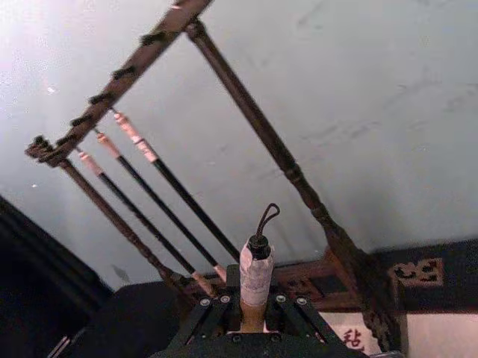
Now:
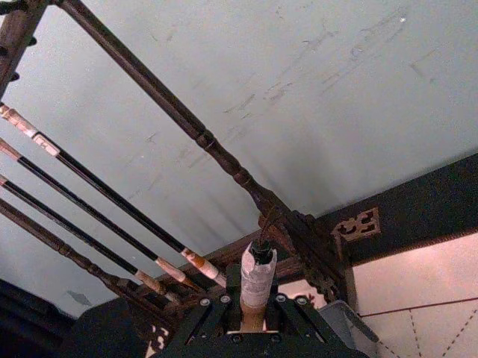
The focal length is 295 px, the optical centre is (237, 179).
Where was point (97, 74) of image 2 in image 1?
[189, 84]
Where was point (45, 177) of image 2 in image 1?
[136, 175]
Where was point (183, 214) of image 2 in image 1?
[237, 221]
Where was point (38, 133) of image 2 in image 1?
[142, 140]
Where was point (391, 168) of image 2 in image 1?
[465, 221]
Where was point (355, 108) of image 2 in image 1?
[439, 157]
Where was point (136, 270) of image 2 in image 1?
[193, 270]
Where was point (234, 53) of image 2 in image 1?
[325, 86]
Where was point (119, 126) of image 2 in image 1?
[197, 132]
